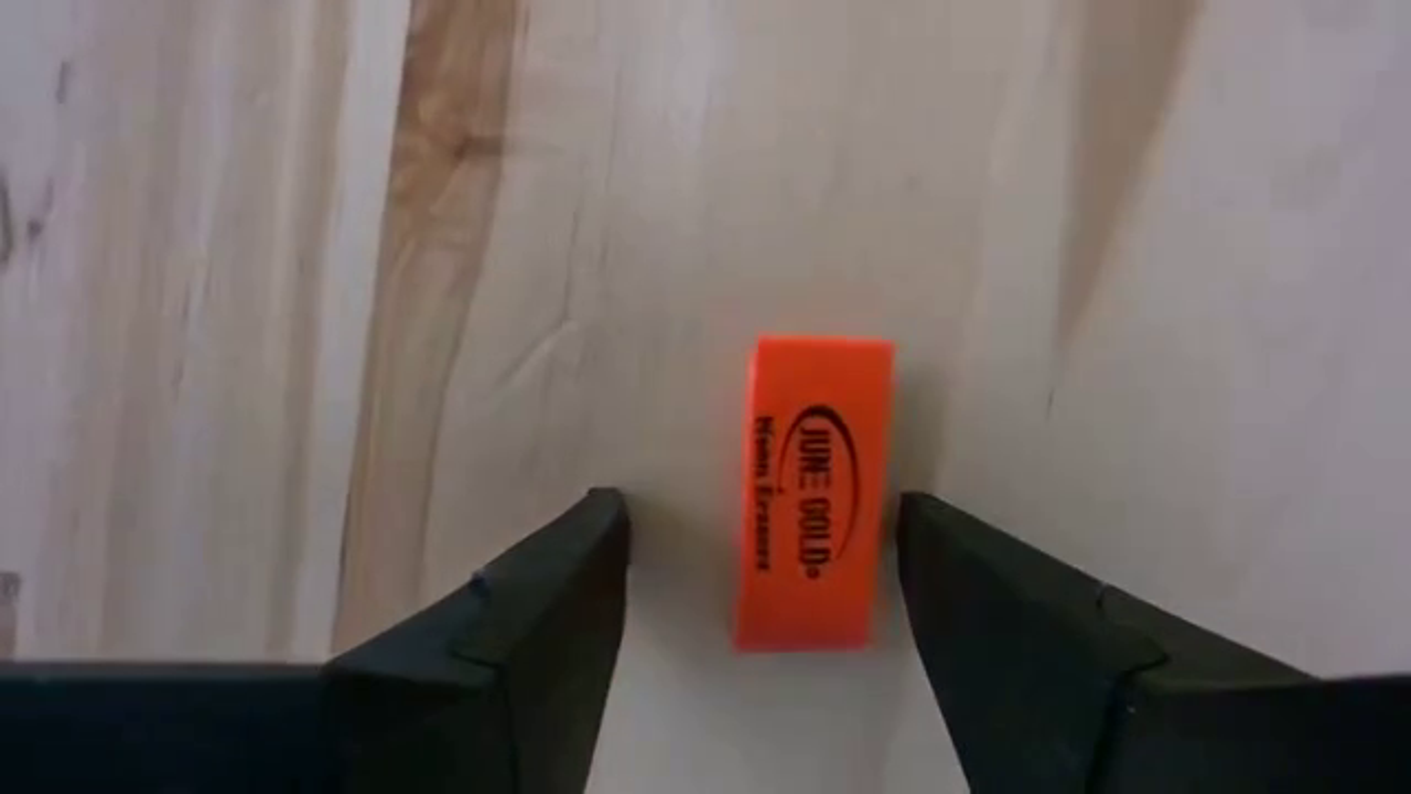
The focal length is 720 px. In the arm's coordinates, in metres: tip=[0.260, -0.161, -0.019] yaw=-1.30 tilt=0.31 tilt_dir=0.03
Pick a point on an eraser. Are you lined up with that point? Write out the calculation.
Eraser: at (819, 490)
Spot straight below the gripper: (776, 527)
Gap right in the image ≈ 0.006 m
Gap up in the image ≈ 0.007 m
Image right, in the arm's axes = (cos(yaw), sin(yaw)) = (cos(-1.30), sin(-1.30)) = (0.267, -0.964)
Image up, in the arm's axes = (-sin(yaw), cos(yaw)) = (0.964, 0.267)
Move = gap right × image right + gap up × image up = 0.006 × (0.267, -0.964) + 0.007 × (0.964, 0.267) = (0.008, -0.004) m
Target = tip + move = (0.260, -0.161) + (0.008, -0.004) = (0.268, -0.165) m
Length of the move = √(0.008² + (-0.004)²) = 0.009 m
Lined up (within 0.02 m)? 0.009 < 0.02, so yes
